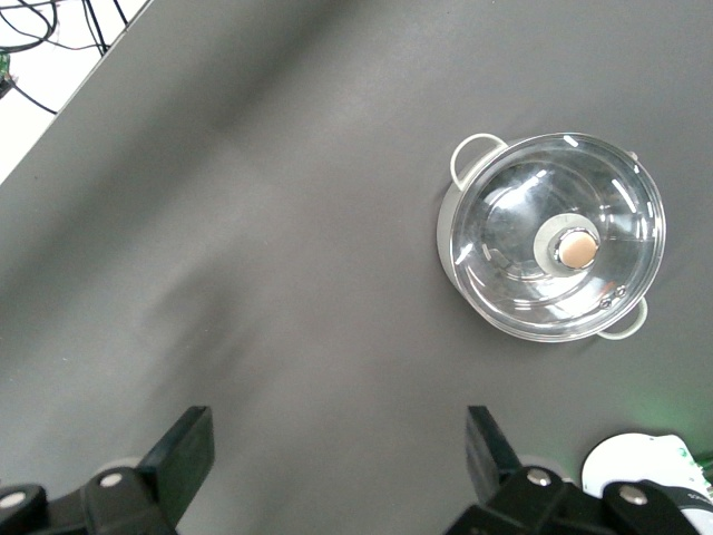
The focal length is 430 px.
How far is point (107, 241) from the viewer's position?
65.3 centimetres

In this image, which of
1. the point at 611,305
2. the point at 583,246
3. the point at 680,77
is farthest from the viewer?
the point at 680,77

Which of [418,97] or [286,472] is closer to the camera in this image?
[418,97]

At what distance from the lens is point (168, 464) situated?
11.9cm

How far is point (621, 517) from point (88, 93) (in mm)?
753

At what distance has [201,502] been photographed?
725 mm

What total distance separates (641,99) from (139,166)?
0.708m

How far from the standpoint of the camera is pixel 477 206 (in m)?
0.530

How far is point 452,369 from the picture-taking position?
2.159ft

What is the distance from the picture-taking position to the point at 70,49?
1.980 ft

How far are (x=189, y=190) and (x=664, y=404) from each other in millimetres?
784

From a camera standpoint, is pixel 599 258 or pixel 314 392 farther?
pixel 314 392

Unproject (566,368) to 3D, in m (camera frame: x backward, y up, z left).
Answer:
(-0.648, -0.150, -0.313)

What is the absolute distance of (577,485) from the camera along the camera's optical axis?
67.9 centimetres

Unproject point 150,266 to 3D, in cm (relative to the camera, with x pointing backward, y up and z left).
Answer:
(-65.6, 0.3, 31.9)

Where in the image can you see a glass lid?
[557,251]

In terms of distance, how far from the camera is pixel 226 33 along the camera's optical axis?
1.935ft

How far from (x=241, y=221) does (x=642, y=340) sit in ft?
2.033
